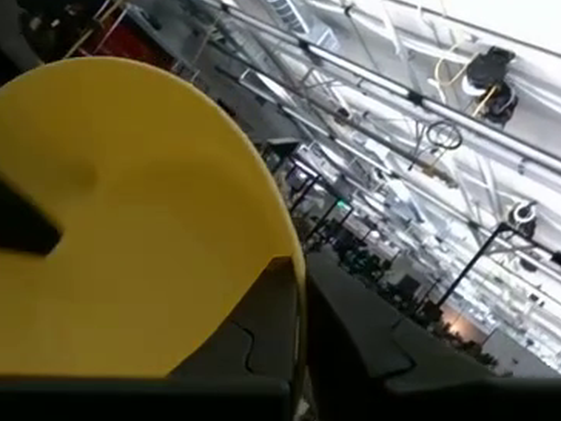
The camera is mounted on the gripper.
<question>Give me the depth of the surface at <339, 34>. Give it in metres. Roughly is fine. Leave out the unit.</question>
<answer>5.4</answer>
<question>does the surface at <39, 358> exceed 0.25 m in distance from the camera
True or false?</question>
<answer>False.</answer>
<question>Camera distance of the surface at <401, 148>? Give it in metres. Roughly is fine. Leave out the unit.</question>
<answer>5.2</answer>
